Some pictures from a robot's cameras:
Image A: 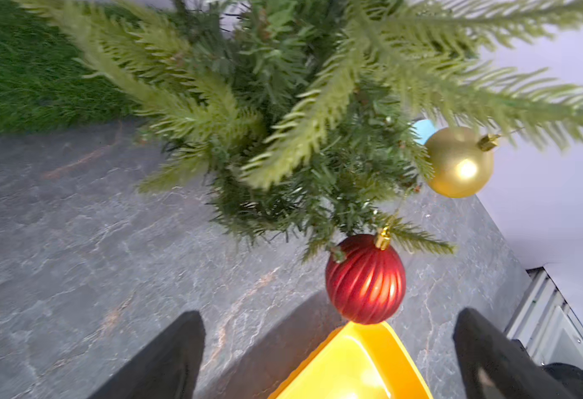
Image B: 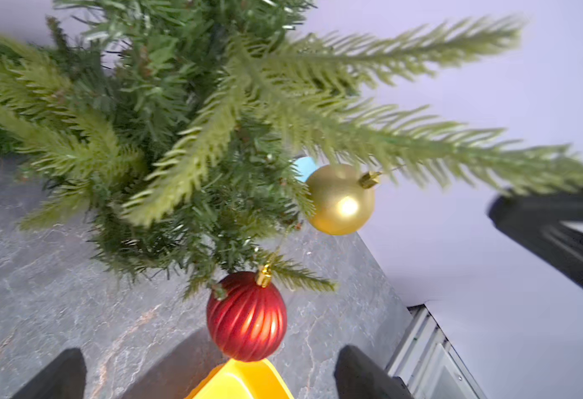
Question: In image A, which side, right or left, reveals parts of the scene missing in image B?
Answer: left

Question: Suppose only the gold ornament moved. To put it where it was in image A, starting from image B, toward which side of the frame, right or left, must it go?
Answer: right

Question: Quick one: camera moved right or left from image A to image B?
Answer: right

